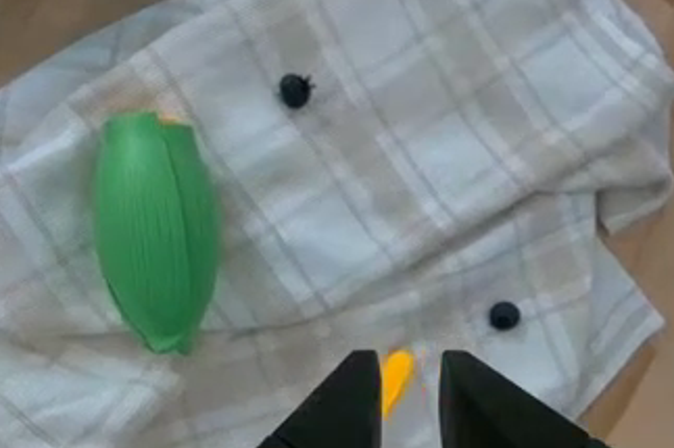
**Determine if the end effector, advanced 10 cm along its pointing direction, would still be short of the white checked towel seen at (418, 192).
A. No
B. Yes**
B

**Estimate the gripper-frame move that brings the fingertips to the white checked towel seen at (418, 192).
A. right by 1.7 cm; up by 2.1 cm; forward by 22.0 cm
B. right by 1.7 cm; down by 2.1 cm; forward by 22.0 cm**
B

